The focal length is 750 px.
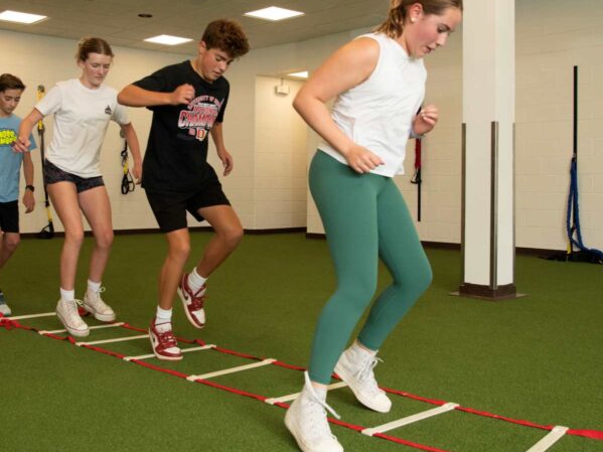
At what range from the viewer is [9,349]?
3379 millimetres

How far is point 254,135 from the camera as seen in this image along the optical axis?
12195 mm

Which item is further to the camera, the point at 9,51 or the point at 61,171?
the point at 9,51

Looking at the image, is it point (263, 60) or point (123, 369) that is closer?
point (123, 369)

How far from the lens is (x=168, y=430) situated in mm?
2306

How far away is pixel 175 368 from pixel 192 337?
0.65 m

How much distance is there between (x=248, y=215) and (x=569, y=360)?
30.1 ft

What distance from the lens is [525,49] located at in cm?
867

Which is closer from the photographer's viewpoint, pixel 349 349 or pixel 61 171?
pixel 349 349

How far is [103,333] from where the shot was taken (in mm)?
3799

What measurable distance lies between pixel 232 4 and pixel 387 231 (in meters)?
7.29

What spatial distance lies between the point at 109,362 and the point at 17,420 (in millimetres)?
799

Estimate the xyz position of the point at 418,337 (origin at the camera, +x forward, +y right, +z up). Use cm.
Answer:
(382, 58, -56)

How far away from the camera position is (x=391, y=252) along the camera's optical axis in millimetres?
2353

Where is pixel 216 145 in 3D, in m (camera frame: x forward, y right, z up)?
(3.85, -0.44, 0.41)

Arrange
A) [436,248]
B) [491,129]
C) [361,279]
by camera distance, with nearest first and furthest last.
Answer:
[361,279] < [491,129] < [436,248]

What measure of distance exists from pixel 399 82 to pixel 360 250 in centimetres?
50

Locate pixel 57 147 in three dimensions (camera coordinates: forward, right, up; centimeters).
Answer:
(375, -124, 40)

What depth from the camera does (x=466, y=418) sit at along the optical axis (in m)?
2.49

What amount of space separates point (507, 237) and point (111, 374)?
3.41m

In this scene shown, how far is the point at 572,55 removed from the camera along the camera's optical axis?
8309mm

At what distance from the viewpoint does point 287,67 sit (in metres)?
11.8

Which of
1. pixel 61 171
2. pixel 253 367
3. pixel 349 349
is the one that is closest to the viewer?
pixel 349 349
